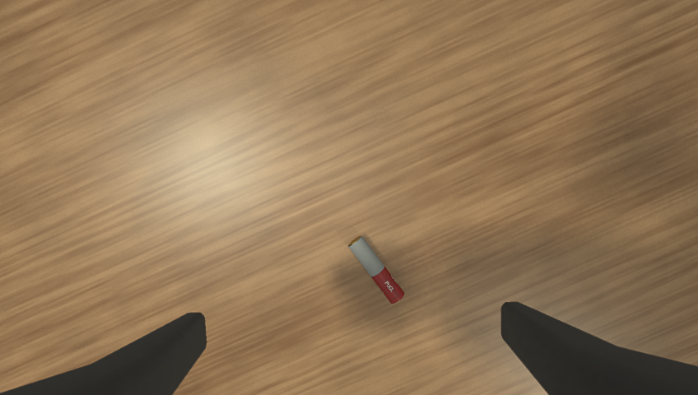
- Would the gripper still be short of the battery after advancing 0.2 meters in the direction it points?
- No.
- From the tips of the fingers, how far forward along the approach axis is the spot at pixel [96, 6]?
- Around 0.102 meters.
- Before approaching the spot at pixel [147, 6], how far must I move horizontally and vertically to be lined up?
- 0.116 meters to the left and 0.143 meters up.
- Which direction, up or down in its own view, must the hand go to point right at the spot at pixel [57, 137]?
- Up.
